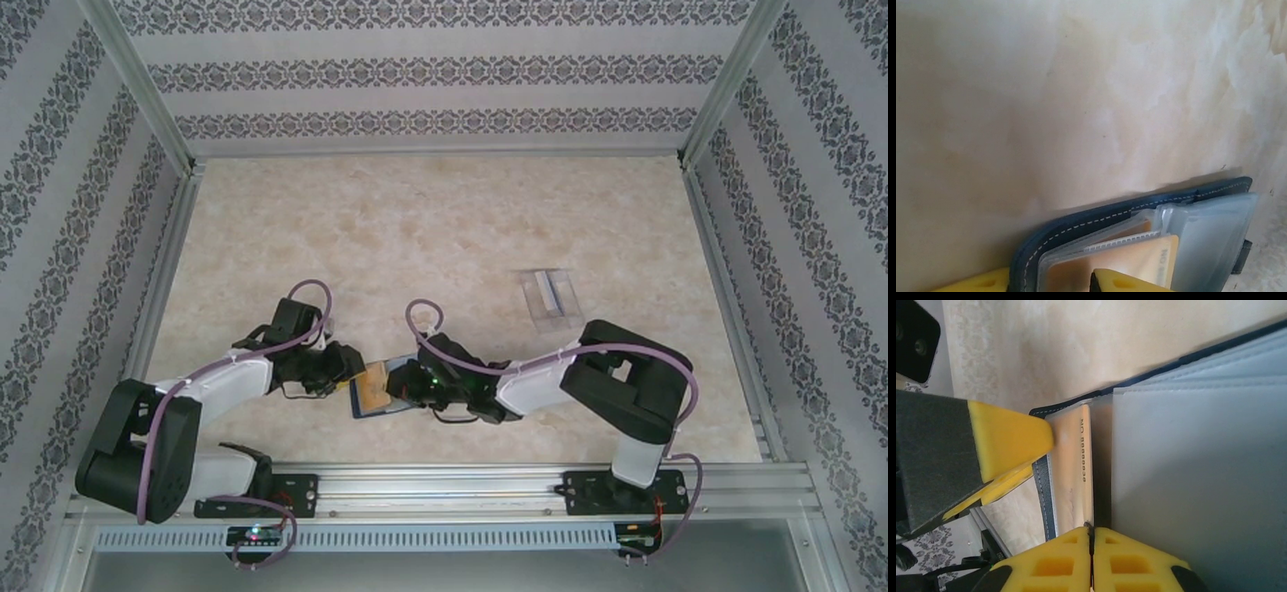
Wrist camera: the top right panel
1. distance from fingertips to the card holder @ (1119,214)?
33 mm
